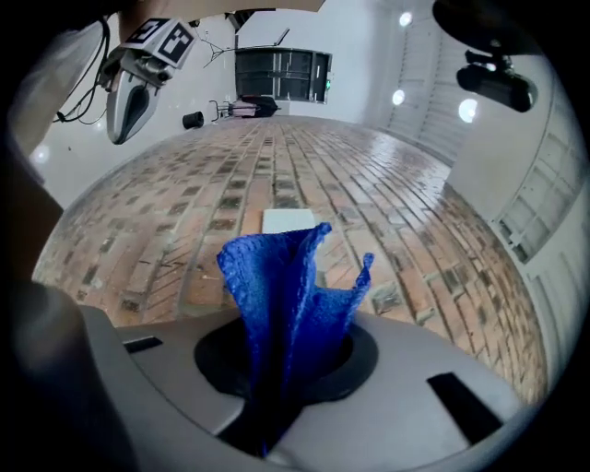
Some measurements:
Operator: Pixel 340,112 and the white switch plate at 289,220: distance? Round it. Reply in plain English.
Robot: Looks like 463 cm.
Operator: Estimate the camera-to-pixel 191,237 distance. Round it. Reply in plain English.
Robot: It's 20 cm away.
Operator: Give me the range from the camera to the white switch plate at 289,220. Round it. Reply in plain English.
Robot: 23 cm from the camera.
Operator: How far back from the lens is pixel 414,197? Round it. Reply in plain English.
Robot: Somewhere near 36 cm.
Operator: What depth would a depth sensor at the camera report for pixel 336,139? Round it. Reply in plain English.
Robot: 82 cm, roughly.
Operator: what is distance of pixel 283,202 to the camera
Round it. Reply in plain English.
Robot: Somewhere near 29 cm.
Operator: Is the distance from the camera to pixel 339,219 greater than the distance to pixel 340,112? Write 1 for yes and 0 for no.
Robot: 0
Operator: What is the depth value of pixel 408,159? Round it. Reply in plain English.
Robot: Roughly 78 cm.
